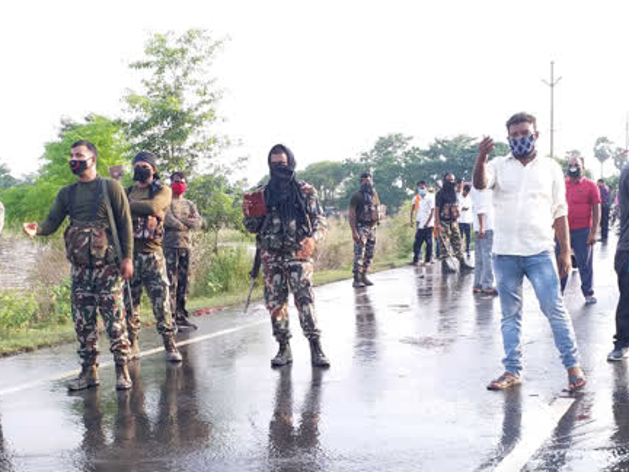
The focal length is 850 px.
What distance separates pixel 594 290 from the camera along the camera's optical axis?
1390cm

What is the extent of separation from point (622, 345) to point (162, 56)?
58.2 feet

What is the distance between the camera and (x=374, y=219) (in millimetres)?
15531

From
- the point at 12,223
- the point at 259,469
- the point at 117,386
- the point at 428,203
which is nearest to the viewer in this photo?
the point at 259,469

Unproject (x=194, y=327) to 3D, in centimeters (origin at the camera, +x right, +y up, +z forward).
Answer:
(-156, -118, 1089)

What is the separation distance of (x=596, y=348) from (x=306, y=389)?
10.7 feet

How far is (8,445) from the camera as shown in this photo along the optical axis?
5386 millimetres

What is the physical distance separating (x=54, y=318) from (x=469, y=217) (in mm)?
9738

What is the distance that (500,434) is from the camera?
538 cm

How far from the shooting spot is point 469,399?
6.39m

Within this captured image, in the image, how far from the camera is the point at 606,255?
21.8m

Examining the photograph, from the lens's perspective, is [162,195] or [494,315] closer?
[162,195]

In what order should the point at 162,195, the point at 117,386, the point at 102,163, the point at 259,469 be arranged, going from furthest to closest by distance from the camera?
the point at 102,163 → the point at 162,195 → the point at 117,386 → the point at 259,469

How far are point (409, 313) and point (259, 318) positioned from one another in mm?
2040

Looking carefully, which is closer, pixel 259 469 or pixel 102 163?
pixel 259 469

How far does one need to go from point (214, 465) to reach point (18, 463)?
1218mm

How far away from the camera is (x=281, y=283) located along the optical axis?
7.71 meters

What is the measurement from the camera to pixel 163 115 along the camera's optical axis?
2295cm

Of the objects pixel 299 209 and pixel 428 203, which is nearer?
pixel 299 209

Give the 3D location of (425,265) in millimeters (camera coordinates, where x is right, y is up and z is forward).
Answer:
(2625, -718, 20507)

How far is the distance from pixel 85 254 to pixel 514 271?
352cm

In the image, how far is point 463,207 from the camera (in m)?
19.1

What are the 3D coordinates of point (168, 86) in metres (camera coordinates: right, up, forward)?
(-4.00, 4.08, 23.15)
